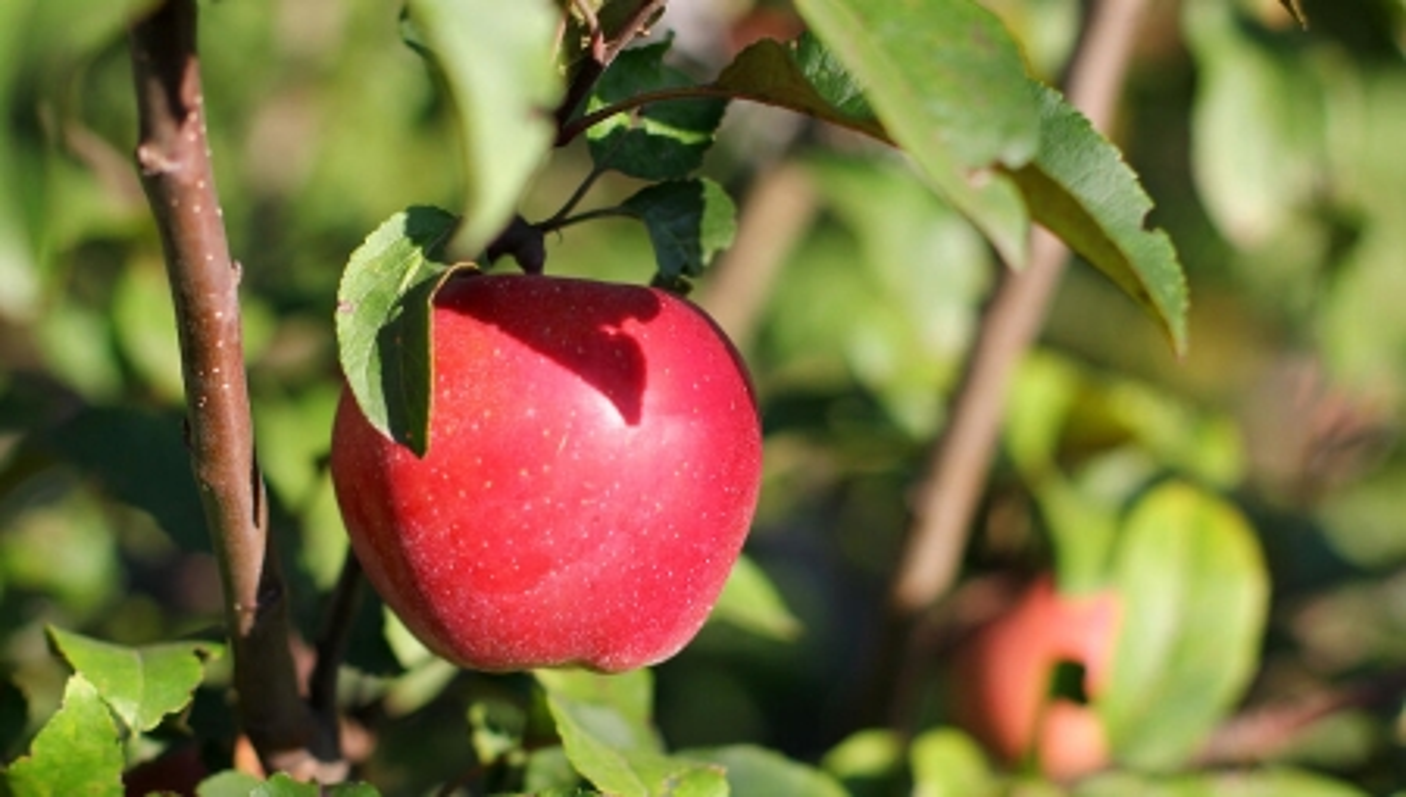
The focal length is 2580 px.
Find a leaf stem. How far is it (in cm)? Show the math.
Position in the image: (638, 101)
Edges: (560, 129), (735, 92)
Size in the image = √((735 − 560)² + (129 − 92)²) = 179 px
True size ≈ 3.1 cm
Depth = focal length × true size ÷ size in the image = 2580 × 3.1 ÷ 179 = 44.7 cm
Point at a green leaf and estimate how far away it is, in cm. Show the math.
Position in the image: (1182, 623)
Edges: (1154, 767), (1204, 495)
Size in the image = √((1204 − 1154)² + (767 − 495)²) = 277 px
True size ≈ 7.6 cm
Depth = focal length × true size ÷ size in the image = 2580 × 7.6 ÷ 277 = 70.8 cm
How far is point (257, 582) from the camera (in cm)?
45.8
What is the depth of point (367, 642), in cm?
53.9
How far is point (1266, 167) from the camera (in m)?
0.801
